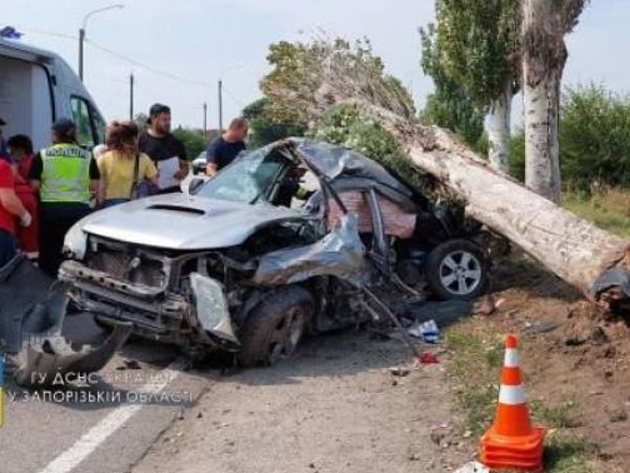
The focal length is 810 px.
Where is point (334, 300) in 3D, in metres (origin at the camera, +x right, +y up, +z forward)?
(0.16, -0.52, 6.57)

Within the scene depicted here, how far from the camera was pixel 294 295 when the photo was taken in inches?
238

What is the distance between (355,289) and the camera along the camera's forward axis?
657 centimetres

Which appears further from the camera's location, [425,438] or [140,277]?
[140,277]

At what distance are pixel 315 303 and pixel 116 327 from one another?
163cm

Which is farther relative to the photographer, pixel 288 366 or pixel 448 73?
pixel 448 73

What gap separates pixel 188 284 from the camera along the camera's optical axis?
5571 mm

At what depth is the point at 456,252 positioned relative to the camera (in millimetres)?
8259

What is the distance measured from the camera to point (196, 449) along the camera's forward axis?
176 inches

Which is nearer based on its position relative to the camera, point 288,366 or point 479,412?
point 479,412

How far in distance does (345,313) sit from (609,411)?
241cm

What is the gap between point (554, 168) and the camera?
450 inches

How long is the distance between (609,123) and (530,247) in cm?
1401

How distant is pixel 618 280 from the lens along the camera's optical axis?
619cm

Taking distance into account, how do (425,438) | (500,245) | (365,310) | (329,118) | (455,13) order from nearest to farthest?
(425,438)
(365,310)
(500,245)
(329,118)
(455,13)

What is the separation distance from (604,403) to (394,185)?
11.5 feet

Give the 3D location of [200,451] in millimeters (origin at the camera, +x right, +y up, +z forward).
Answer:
(-626, -1173, 4455)

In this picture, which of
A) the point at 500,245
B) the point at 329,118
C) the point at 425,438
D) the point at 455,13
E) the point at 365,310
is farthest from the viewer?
the point at 455,13

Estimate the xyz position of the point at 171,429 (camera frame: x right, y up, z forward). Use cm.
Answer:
(-85, -114, 481)

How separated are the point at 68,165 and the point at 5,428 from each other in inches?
127

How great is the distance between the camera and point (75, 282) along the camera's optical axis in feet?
19.3

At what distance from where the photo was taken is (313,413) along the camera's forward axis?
5.08 meters

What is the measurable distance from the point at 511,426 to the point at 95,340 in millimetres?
3758
